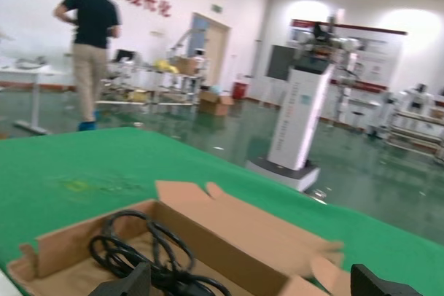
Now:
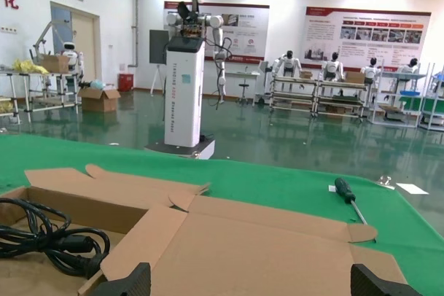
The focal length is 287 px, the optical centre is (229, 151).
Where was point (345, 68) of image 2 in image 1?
out of view
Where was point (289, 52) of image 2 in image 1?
[421, 86]
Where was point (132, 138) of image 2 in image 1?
[235, 146]
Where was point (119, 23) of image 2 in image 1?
[246, 36]
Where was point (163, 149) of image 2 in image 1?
[265, 166]
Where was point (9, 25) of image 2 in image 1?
[158, 29]
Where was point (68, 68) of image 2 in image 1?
[194, 71]
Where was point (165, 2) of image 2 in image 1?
[294, 20]
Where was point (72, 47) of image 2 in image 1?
[201, 53]
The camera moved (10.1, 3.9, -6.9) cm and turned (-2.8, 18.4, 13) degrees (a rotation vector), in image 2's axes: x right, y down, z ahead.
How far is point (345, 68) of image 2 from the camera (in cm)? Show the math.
Match in image 1: out of view, so can't triangulate
Depth ≈ 619.8 cm
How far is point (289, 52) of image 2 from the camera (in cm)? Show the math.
Match in image 1: (421, 86)
Lens distortion: small
Without the rotation = (421, 86) rotated by (2.8, -18.4, -13) degrees = (293, 54)
Shift in x = 293 - 289 = 4 px, too small to triangulate
Depth ≈ 613.6 cm
